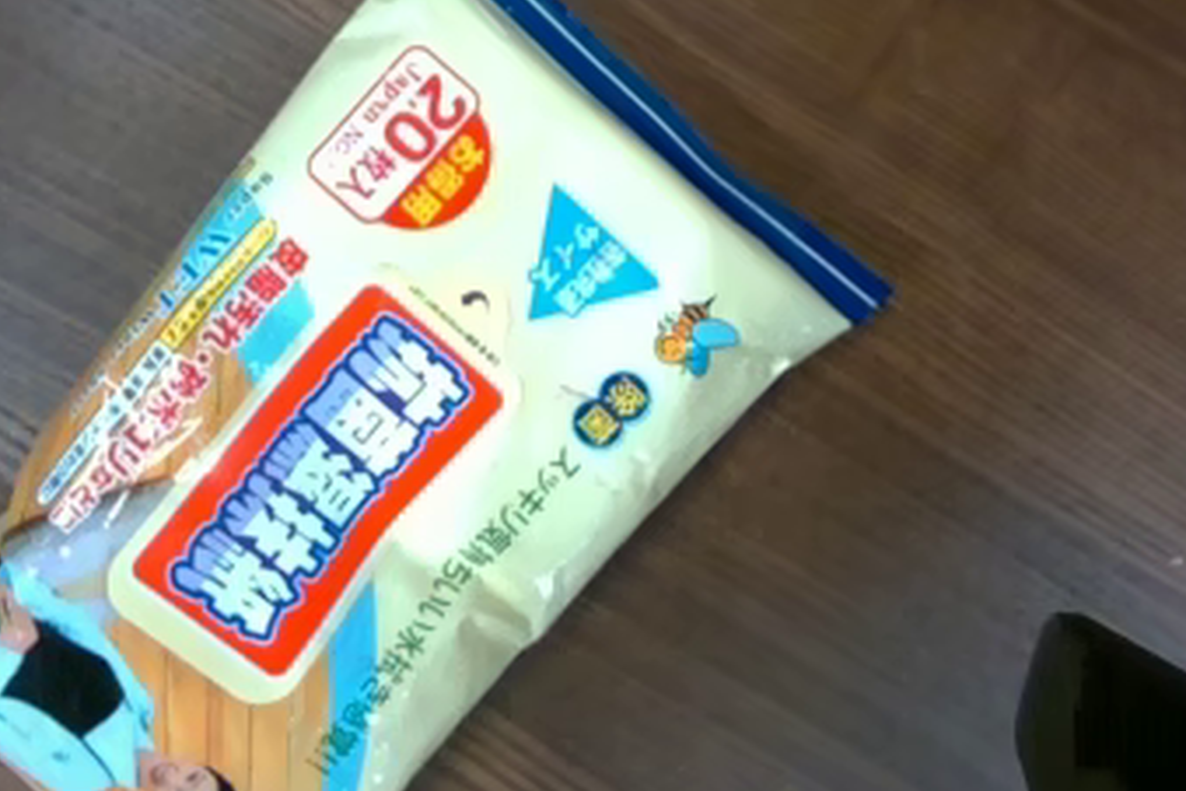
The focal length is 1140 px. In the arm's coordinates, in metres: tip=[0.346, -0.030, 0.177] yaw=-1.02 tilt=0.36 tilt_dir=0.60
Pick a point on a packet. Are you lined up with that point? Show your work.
Packet: at (481, 299)
Going straight down, the gripper lands at: (467, 360)
Offset right in the picture ≈ 0.003 m
Offset up in the picture ≈ 0.013 m
Picture right, in the arm's axes = (cos(yaw), sin(yaw)) = (cos(-1.02), sin(-1.02)) = (0.523, -0.852)
Picture up, in the arm's axes = (-sin(yaw), cos(yaw)) = (0.852, 0.523)
Move = offset right × picture right + offset up × picture up = 0.003 × (0.523, -0.852) + 0.013 × (0.852, 0.523) = (0.013, 0.004) m
Target = tip + move = (0.346, -0.030) + (0.013, 0.004) = (0.359, -0.026) m
Distance to move = √(0.013² + 0.004²) = 0.014 m
Lined up (within 0.02 m)? 0.014 < 0.02, so yes
